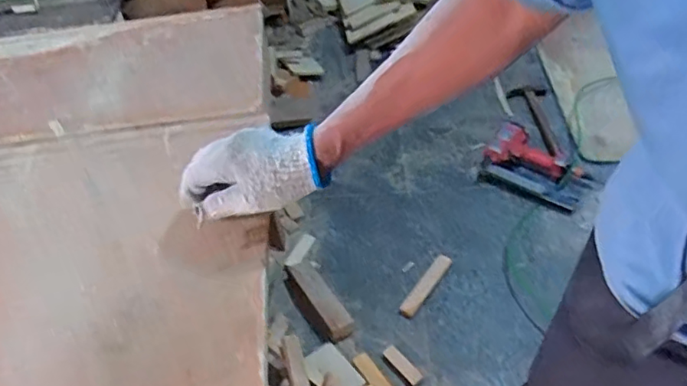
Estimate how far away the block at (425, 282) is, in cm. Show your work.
Opposite edges: (448, 256), (403, 316)
Actual size ≈ 20.3 cm
Apparent size = √((448 − 403)² + (316 − 256)²) = 75 px
Focal length ≈ 560 px
Distance from the camera = focal length × actual size ÷ apparent size = 560 × 20.3 ÷ 75 = 151.6 cm
